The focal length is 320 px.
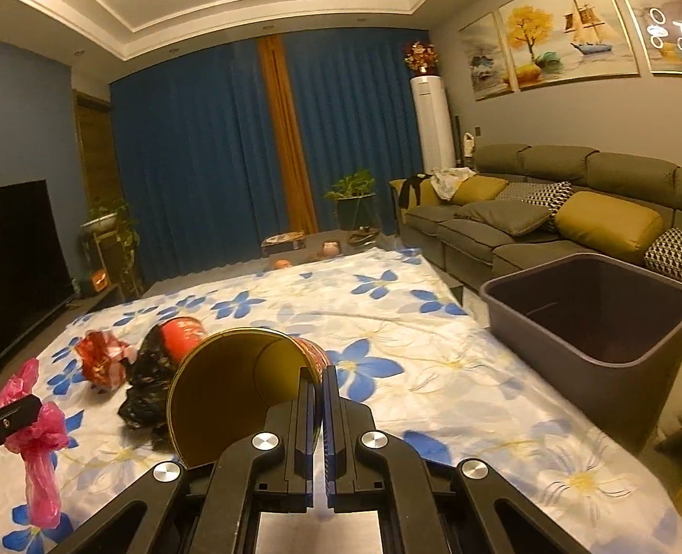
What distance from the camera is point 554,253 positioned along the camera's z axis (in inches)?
49.55

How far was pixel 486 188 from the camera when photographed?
85.20 inches

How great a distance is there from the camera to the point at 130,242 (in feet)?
6.688

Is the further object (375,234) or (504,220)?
(504,220)

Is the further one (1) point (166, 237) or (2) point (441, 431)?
(1) point (166, 237)

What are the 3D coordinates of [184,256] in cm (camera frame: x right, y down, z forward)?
(-162.8, -23.4, 310.0)

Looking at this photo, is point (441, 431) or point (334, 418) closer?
point (334, 418)

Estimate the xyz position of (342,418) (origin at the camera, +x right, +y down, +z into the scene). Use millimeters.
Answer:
(1, 41, 86)

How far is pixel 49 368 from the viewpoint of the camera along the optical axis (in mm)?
373

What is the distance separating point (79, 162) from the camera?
75.13 inches

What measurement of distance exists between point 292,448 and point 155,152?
351.0 cm

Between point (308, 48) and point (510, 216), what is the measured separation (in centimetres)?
264.1

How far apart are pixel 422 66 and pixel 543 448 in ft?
11.628

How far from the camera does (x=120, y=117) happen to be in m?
2.519

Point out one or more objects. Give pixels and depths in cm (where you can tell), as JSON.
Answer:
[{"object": "dark open bin", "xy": [594, 318]}, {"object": "grey sofa", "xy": [528, 256], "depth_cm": 127.4}, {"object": "red paper cup", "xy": [235, 382], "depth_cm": 12.9}, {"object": "black bag", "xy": [146, 376], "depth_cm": 25.3}]

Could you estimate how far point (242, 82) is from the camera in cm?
272.5

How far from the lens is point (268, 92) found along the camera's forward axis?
9.217 feet

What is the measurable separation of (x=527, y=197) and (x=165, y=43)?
328.6cm
